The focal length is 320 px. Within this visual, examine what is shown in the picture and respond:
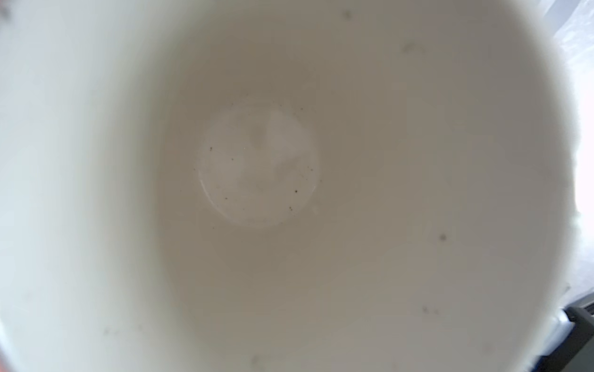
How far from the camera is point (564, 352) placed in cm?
35.0

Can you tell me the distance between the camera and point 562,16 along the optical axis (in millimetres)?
662

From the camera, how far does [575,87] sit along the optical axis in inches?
26.35

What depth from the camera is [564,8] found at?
660mm

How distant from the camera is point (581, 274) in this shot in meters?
0.694

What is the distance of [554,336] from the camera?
1.148 feet

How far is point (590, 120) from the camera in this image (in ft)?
2.206

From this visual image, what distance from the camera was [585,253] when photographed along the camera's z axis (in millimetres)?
691
